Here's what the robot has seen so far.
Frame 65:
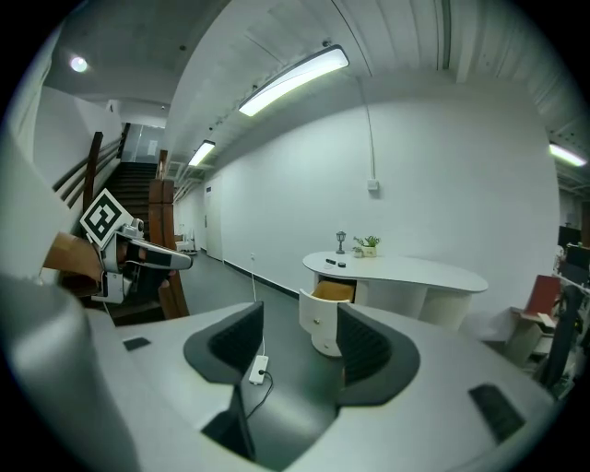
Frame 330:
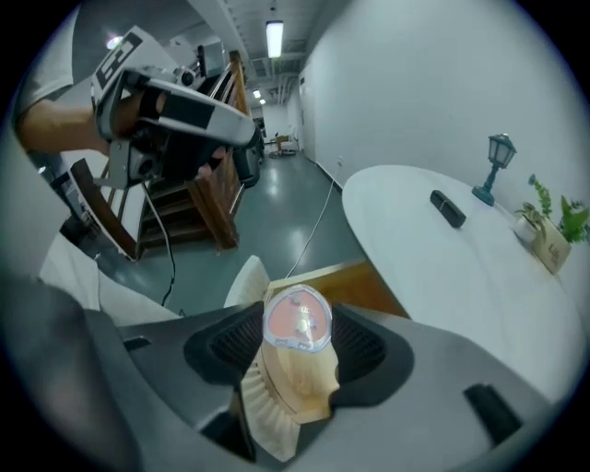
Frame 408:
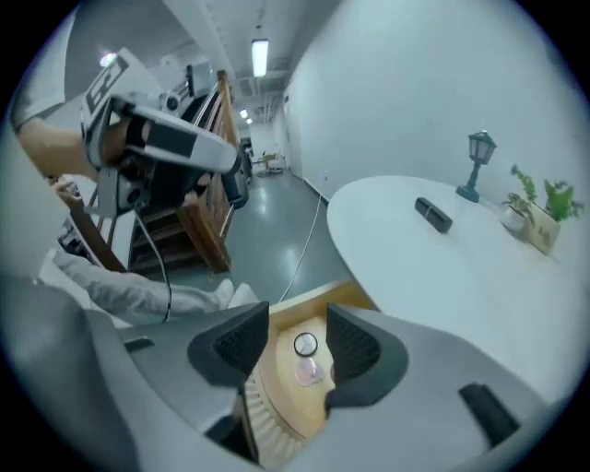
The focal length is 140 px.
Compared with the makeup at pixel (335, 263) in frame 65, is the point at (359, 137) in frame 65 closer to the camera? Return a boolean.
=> false
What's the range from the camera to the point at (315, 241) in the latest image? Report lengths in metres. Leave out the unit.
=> 1.4
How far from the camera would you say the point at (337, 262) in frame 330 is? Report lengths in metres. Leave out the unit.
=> 1.0
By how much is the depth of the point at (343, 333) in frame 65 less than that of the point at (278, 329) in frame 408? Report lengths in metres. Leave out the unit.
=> 0.2
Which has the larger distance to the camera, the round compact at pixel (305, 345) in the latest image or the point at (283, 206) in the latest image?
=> point at (283, 206) in the latest image
